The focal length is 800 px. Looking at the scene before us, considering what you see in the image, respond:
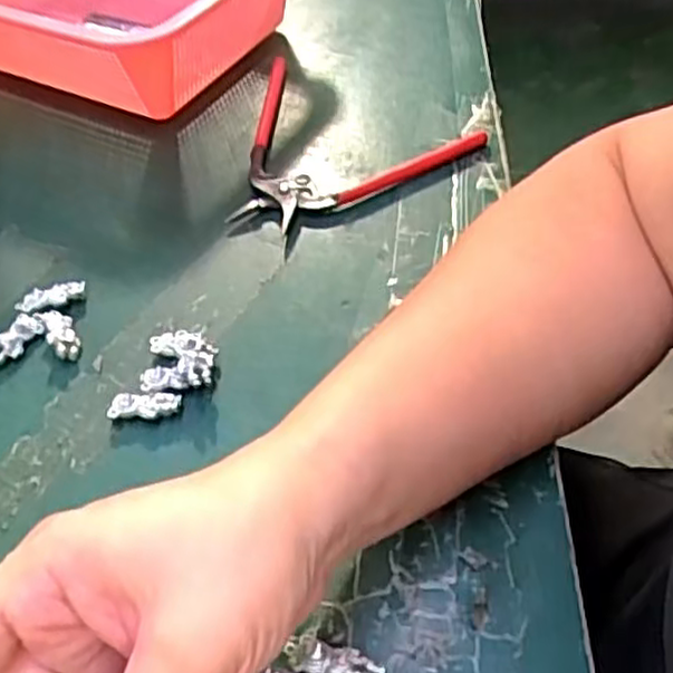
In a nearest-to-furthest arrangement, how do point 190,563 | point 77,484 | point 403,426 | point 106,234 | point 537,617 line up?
point 190,563 → point 403,426 → point 537,617 → point 77,484 → point 106,234

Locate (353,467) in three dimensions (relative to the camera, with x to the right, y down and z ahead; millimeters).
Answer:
(5, 39, 242)

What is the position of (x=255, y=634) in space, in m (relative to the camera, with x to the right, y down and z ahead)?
(-0.021, 0.076, 0.211)

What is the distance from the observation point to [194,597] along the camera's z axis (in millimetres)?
207

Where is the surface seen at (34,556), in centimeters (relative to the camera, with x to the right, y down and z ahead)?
(-7.8, 5.6, 21.2)

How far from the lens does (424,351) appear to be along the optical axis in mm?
273

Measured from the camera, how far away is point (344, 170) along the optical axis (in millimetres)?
449

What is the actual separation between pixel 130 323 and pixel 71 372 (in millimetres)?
35

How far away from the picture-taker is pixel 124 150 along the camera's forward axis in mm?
473

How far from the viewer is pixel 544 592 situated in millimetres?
287

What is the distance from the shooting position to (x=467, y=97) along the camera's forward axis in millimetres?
482

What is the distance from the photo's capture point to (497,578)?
29.0 cm

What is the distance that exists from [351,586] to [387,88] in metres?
0.32

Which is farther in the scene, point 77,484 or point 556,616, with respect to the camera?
point 77,484

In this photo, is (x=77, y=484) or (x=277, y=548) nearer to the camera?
(x=277, y=548)

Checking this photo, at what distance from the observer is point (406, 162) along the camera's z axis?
43.2cm

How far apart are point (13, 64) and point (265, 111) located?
6.59 inches

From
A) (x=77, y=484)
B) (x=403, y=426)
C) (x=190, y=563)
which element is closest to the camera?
(x=190, y=563)

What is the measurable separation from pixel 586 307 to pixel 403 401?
83 mm

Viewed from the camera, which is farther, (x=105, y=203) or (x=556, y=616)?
(x=105, y=203)

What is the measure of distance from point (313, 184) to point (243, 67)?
130mm

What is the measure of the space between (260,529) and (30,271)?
250 millimetres

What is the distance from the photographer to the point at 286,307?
385 mm
